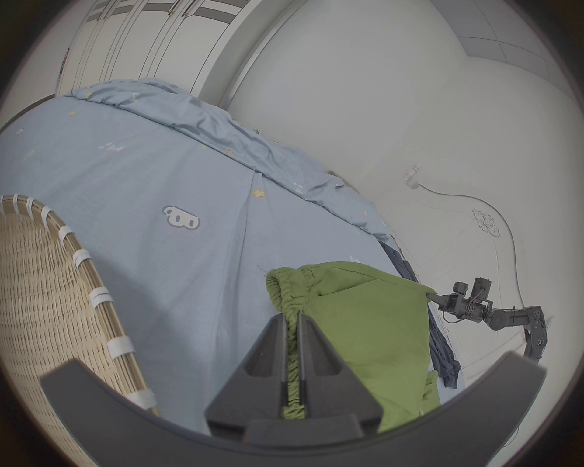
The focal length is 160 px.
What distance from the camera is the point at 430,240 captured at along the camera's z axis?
812 millimetres

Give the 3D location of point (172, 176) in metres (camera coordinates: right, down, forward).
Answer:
(-0.200, -0.095, 0.216)

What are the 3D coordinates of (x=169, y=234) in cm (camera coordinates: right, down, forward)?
(-14.3, 0.1, 15.6)

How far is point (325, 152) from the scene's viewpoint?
1.413 meters

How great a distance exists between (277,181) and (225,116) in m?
0.294

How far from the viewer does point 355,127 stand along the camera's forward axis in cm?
126.6

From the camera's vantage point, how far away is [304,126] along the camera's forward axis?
123.8cm

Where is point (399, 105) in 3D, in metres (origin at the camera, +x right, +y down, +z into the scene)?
(1.074, -1.271, 1.098)

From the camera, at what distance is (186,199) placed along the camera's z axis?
20.7 cm

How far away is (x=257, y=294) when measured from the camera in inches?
7.01

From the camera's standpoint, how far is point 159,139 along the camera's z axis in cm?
25.8

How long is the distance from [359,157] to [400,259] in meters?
1.228

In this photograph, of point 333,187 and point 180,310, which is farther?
point 333,187

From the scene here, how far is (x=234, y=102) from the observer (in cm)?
103.2

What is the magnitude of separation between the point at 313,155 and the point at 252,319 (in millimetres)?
1542

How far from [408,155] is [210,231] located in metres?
1.677

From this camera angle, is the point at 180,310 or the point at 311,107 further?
the point at 311,107

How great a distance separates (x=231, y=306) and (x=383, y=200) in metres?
1.449

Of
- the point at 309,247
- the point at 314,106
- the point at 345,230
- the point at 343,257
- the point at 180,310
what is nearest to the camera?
the point at 180,310

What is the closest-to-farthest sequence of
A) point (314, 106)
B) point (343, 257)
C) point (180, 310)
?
point (180, 310) < point (343, 257) < point (314, 106)

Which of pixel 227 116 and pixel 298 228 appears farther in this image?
pixel 227 116

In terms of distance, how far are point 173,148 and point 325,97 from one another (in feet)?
4.571

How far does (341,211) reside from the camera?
583mm
